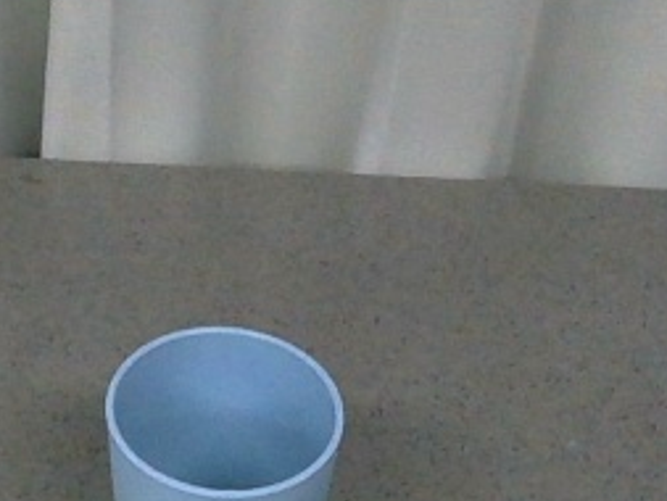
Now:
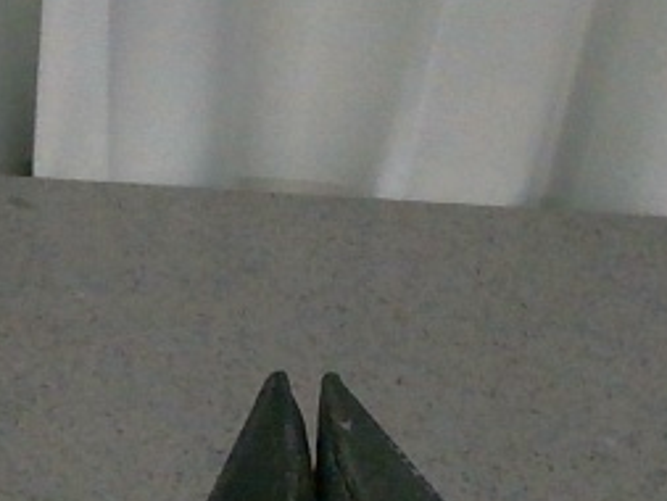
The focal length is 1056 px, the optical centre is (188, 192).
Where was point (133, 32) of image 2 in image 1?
[133, 21]
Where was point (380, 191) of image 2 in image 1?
[357, 166]
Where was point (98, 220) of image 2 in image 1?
[102, 194]
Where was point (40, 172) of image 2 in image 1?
[48, 154]
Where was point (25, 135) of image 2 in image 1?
[33, 122]
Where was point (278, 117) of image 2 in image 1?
[263, 100]
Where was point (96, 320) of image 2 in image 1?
[103, 275]
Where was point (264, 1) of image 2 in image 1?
out of view
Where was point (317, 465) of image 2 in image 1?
on the gripper
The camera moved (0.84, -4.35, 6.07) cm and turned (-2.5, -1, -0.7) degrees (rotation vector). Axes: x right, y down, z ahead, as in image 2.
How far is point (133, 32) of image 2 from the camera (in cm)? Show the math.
In image 1: (133, 21)
Lens distortion: small
Corrected for the turn = (133, 21) rotated by (2.5, 1, 0.7) degrees = (153, -27)
Shift in y = -27 - 32 = -59 px
Pixels from centre = -27 - 192 = -219 px
Depth = (focal length · move down - pixels from centre · move ahead) / shift = (1056 · (-4.35) - (-219) · 6.07) / (-59) = (-4593.6 - (-1329.33)) / (-59) = -3264.27 / (-59) = 55.3 cm
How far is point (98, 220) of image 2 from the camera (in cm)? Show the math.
In image 1: (102, 194)
Lens distortion: small
Corrected for the turn = (102, 194) rotated by (2.5, 1, 0.7) degrees = (121, 147)
Shift in y = 147 - 220 = -73 px
Pixels from centre = 147 - 192 = -45 px
Depth = (focal length · move down - pixels from centre · move ahead) / shift = (1056 · (-4.35) - (-45) · 6.07) / (-73) = (-4593.6 - (-273.15)) / (-73) = -4320.45 / (-73) = 59.2 cm
